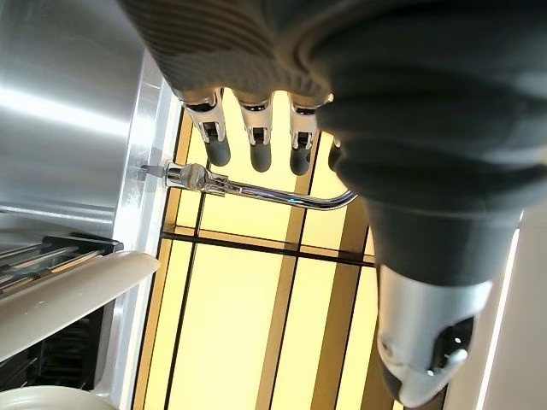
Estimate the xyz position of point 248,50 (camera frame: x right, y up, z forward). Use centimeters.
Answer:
(-0.8, 4.5, 7.2)

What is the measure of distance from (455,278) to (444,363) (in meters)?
0.03

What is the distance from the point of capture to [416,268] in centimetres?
6.3

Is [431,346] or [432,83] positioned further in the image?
[431,346]

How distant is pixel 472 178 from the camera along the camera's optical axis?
2.05 inches

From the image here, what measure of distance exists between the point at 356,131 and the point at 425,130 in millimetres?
14

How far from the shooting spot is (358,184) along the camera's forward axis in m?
0.06

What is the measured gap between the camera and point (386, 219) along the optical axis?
63 mm

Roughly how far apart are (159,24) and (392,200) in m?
0.07

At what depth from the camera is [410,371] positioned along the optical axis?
0.07 metres

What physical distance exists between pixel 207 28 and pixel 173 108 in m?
0.41

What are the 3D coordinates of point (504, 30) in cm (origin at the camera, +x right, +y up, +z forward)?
(3.5, 3.0, 4.1)

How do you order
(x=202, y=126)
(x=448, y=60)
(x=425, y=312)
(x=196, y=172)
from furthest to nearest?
(x=196, y=172), (x=202, y=126), (x=425, y=312), (x=448, y=60)

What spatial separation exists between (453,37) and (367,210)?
3.7 centimetres

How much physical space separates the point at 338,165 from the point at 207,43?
4.8 cm

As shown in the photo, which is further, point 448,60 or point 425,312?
point 425,312

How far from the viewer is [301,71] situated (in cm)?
6.8

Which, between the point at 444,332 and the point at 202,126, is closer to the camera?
the point at 444,332

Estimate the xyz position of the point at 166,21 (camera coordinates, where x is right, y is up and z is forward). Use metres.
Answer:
(-0.028, 0.050, 0.067)

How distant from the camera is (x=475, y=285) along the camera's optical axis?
61mm

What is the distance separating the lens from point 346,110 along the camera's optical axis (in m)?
0.06

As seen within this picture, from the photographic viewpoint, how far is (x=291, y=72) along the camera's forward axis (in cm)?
7.8

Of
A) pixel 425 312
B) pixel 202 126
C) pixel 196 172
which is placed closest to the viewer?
pixel 425 312
